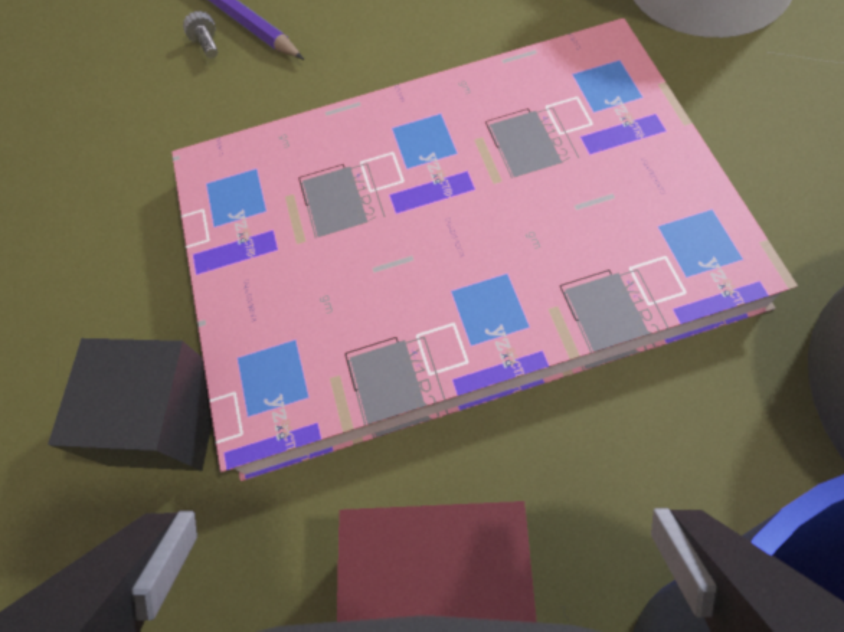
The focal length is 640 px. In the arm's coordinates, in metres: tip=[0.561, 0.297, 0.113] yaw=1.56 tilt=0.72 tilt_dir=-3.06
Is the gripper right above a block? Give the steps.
Block: at (435, 562)
Where the gripper would land if it went straight down: (446, 550)
Offset right in the picture ~ -0.002 m
Offset up in the picture ~ -0.003 m
Picture right, in the arm's axes = (cos(yaw), sin(yaw)) = (cos(1.56), sin(1.56)) = (0.011, 1.000)
Picture up, in the arm's axes = (-sin(yaw), cos(yaw)) = (-1.000, 0.011)
Move = offset right * picture right + offset up * picture up = -0.002 * (0.011, 1.000) + (-0.003) * (-1.000, 0.011) = (0.003, -0.002) m
New position = tip + move = (0.561, 0.297) + (0.003, -0.002) = (0.564, 0.295) m
Length of the move = sqrt(0.003**2 + (-0.002)**2) = 0.004 m
Lined up (within 0.02 m)? 0.004 < 0.02, so yes
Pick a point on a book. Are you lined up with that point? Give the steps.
Book: at (457, 245)
Where the gripper would land if it went straight down: (446, 550)
Offset right in the picture ~ 0.005 m
Offset up in the picture ~ 0.103 m
Picture right, in the arm's axes = (cos(yaw), sin(yaw)) = (cos(1.56), sin(1.56)) = (0.011, 1.000)
Picture up, in the arm's axes = (-sin(yaw), cos(yaw)) = (-1.000, 0.011)
Move = offset right * picture right + offset up * picture up = 0.005 * (0.011, 1.000) + 0.103 * (-1.000, 0.011) = (-0.103, 0.006) m
New position = tip + move = (0.561, 0.297) + (-0.103, 0.006) = (0.458, 0.303) m
Length of the move = sqrt((-0.103)**2 + 0.006**2) = 0.103 m
Lined up (within 0.02 m)? 0.103 >= 0.02, so no
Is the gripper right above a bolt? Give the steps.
Bolt: at (200, 32)
Where the gripper would land if it went straight down: (446, 550)
Offset right in the picture ~ -0.112 m
Offset up in the picture ~ 0.231 m
Picture right, in the arm's axes = (cos(yaw), sin(yaw)) = (cos(1.56), sin(1.56)) = (0.011, 1.000)
Picture up, in the arm's axes = (-sin(yaw), cos(yaw)) = (-1.000, 0.011)
Move = offset right * picture right + offset up * picture up = -0.112 * (0.011, 1.000) + 0.231 * (-1.000, 0.011) = (-0.232, -0.109) m
New position = tip + move = (0.561, 0.297) + (-0.232, -0.109) = (0.329, 0.188) m
Length of the move = sqrt((-0.232)**2 + (-0.109)**2) = 0.256 m
Lined up (within 0.02 m)? 0.256 >= 0.02, so no
